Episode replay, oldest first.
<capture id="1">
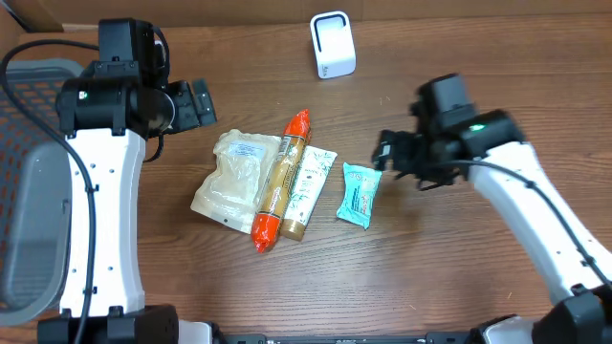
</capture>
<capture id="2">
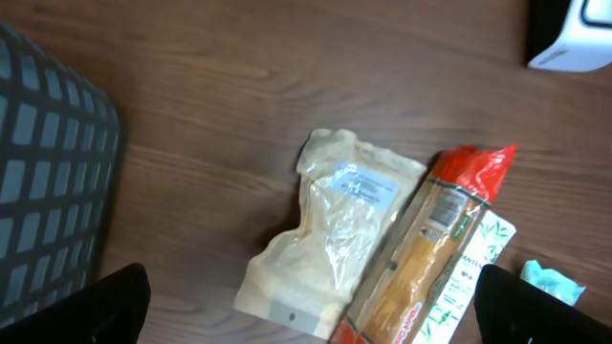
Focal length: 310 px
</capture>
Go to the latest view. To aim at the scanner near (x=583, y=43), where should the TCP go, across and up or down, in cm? right by 29.3cm / up by 5.2cm
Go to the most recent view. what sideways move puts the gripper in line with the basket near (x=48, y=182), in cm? left by 18.1cm
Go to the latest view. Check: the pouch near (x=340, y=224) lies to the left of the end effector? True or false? false
